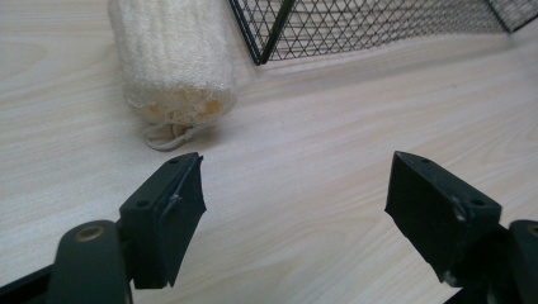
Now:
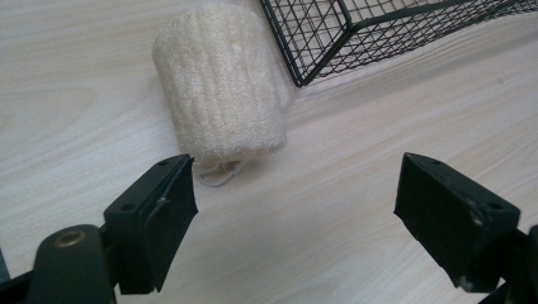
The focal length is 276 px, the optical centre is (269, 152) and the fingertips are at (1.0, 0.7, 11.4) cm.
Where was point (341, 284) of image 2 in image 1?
[298, 266]
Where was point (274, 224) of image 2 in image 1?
[225, 196]
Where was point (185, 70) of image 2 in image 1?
[135, 10]
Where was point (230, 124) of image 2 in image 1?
[174, 59]
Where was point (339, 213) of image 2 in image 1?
[296, 190]
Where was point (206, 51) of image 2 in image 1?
out of view
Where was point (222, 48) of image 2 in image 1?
out of view
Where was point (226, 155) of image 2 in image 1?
[167, 90]
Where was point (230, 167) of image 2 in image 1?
[181, 133]
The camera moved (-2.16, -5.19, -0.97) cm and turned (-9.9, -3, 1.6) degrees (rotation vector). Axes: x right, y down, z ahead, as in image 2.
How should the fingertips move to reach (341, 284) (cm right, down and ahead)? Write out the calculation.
In image 1: (298, 266)
Lens distortion: small
Without the rotation = (298, 266) rotated by (9.9, 3, -1.6) degrees = (313, 213)
Shift in y = 213 − 284 = -71 px
Pixels from centre = 213 − 152 = 61 px
Depth = (focal length × move down − pixels from centre × move ahead) ÷ shift = (276 × (-5.19) − 61 × (-0.97)) ÷ (-71) = (-1432.44 − (-59.17)) ÷ (-71) = -1373.27 ÷ (-71) = 19.3 cm
Right of the camera = (x − centre x) × depth ÷ focal length = (341 − 269) × 19.3 ÷ 276 = 5.0 cm
Down from the camera = (y − centre y) × depth ÷ focal length = (284 − 152) × 19.3 ÷ 276 = 9.2 cm
From the fingertips = (right, down, depth) − fingertips = (5.0, 9.2, 19.3) − (1.0, 0.7, 11.4) = (4.0, 8.5, 7.9) cm
Between the fingers? no
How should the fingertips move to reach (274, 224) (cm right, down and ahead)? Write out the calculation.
In image 1: (225, 196)
Lens distortion: small
Without the rotation = (225, 196) rotated by (9.9, 3, -1.6) degrees = (241, 149)
Shift in y = 149 − 224 = -75 px
Pixels from centre = 149 − 152 = -3 px
Depth = (focal length × move down − pixels from centre × move ahead) ÷ shift = (276 × (-5.19) − (-3) × (-0.97)) ÷ (-75) = (-1432.44 − 2.91) ÷ (-75) = -1435.35 ÷ (-75) = 19.1 cm
Right of the camera = (x − centre x) × depth ÷ focal length = (274 − 269) × 19.1 ÷ 276 = 0.3 cm
Down from the camera = (y − centre y) × depth ÷ focal length = (224 − 152) × 19.1 ÷ 276 = 5.0 cm
From the fingertips = (right, down, depth) − fingertips = (0.3, 5.0, 19.1) − (1.0, 0.7, 11.4) = (-0.7, 4.3, 7.7) cm
Between the fingers? no
